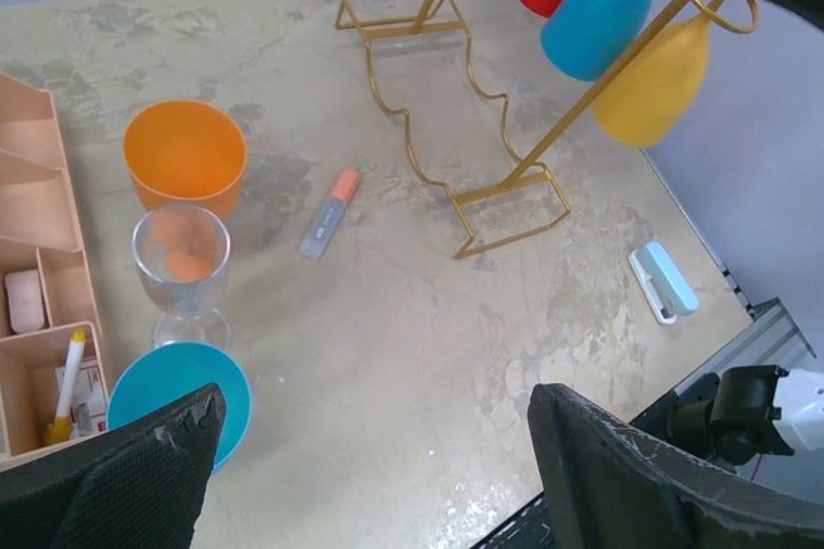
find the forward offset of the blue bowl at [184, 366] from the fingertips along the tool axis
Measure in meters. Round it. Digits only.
0.12

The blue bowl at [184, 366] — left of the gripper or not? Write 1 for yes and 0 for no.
1

